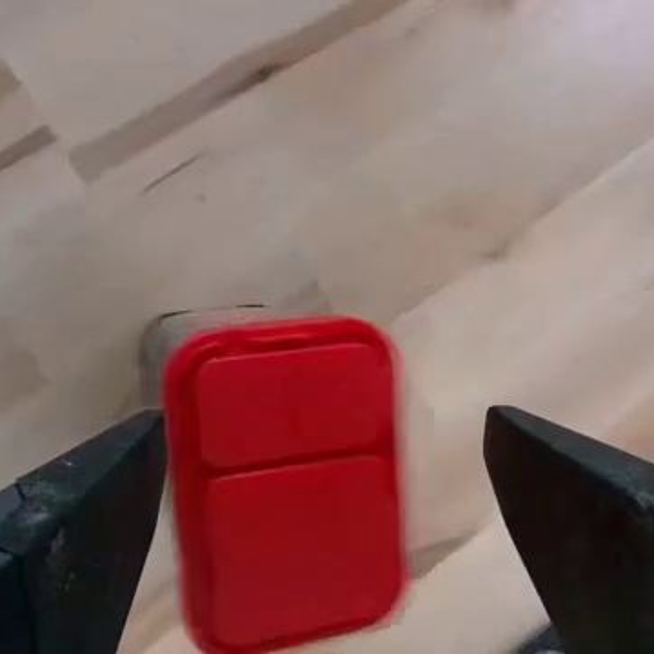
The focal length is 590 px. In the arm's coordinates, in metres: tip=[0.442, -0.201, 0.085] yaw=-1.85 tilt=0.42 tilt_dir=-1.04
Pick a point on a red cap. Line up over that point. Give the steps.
Red cap: pixel (289, 473)
Going straight down, the gripper lands at: (309, 429)
Offset right in the picture ≈ -0.004 m
Offset up in the picture ≈ -0.008 m
Picture right, in the arm's axes = (cos(yaw), sin(yaw)) = (cos(-1.85), sin(-1.85)) = (-0.276, -0.961)
Picture up, in the arm's axes = (-sin(yaw), cos(yaw)) = (0.961, -0.276)
Move = offset right * picture right + offset up * picture up = -0.004 * (-0.276, -0.961) + (-0.008) * (0.961, -0.276) = (-0.007, 0.006) m
New position = tip + move = (0.442, -0.201) + (-0.007, 0.006) = (0.435, -0.195) m
Length of the move = sqrt((-0.007)^2 + 0.006^2) = 0.009 m
Lined up to begin with (within 0.02 m)? 0.009 < 0.02, so yes
